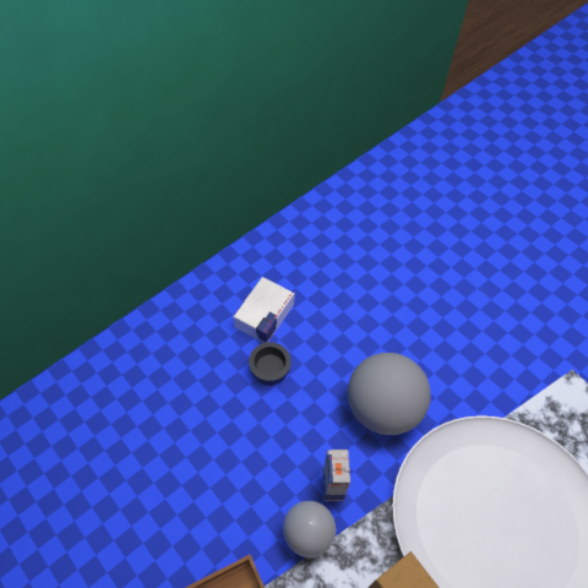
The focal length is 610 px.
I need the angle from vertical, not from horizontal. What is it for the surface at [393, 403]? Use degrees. Approx. 53 deg.
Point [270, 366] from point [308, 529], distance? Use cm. Approx. 15.3 cm.
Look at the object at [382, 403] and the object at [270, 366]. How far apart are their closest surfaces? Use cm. Approx. 5.4 cm.
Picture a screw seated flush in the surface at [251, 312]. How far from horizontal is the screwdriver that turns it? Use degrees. Approx. 90 deg.
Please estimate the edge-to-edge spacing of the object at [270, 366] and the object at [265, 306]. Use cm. Approx. 0.6 cm.
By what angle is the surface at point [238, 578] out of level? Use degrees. Approx. 0 deg.
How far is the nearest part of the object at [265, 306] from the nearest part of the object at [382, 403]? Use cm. Approx. 8.5 cm.
